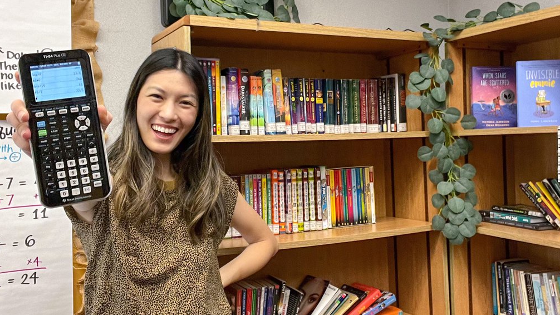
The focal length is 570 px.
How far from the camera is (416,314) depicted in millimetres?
2240

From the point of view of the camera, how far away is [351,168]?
2.12 meters

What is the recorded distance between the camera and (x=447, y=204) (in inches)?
79.6

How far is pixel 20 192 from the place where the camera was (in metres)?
1.74

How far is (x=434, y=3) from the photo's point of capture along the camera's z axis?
252 centimetres

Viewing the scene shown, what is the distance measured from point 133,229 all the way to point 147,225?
0.03m

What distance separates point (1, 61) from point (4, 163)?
30 centimetres

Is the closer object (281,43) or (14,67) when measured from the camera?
(14,67)

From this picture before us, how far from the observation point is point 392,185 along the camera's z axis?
2.35 m

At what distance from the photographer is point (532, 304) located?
1.99 meters

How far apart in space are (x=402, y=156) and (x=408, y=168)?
2.5 inches

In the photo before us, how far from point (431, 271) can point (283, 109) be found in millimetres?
841

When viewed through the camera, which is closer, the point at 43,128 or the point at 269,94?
the point at 43,128

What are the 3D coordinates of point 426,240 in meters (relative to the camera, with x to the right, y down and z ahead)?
(0.55, 0.31, 2.18)

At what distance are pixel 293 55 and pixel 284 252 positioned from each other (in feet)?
2.45

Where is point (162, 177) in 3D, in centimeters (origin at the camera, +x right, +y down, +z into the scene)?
(-28, 5, 136)

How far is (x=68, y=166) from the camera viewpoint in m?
1.10

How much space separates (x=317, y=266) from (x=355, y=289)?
6.8 inches

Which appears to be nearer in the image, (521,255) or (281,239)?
(281,239)

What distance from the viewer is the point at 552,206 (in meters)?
1.91

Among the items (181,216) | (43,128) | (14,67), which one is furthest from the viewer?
(14,67)

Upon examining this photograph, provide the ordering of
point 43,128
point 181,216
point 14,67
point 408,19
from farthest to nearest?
1. point 408,19
2. point 14,67
3. point 181,216
4. point 43,128

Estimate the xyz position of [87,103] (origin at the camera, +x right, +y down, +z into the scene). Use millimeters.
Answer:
(-392, -109, 1159)
